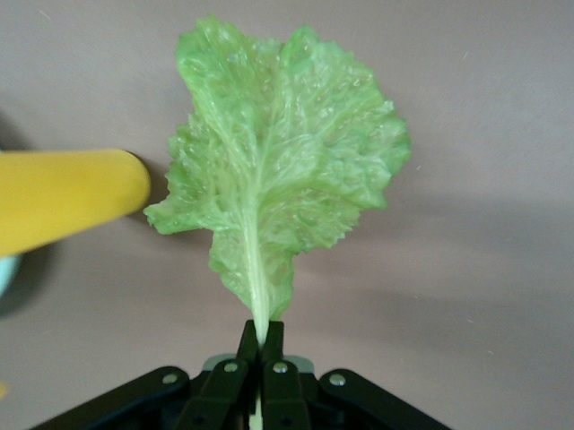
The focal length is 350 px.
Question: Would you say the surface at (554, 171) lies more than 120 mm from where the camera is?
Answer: Yes

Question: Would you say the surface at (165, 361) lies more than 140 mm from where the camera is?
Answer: Yes

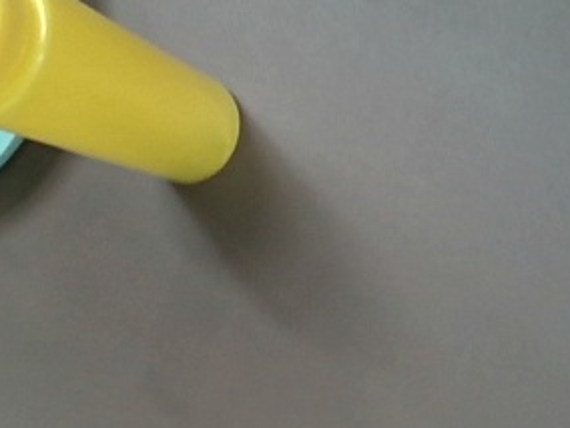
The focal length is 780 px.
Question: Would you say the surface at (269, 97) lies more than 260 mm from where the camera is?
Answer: Yes

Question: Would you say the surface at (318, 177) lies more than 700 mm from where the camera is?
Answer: No

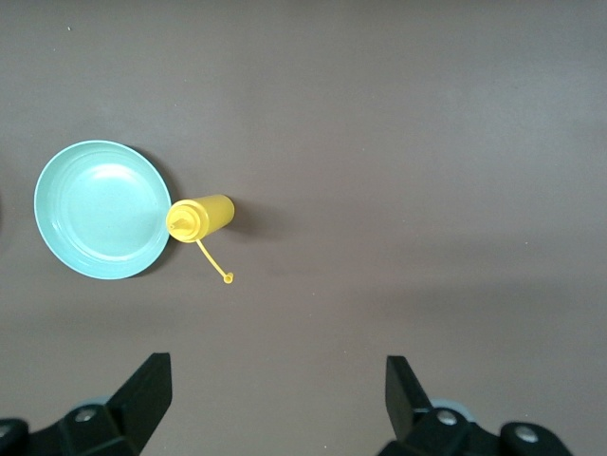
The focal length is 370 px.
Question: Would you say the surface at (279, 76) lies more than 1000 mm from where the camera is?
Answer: No

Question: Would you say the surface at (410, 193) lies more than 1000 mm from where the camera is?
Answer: No

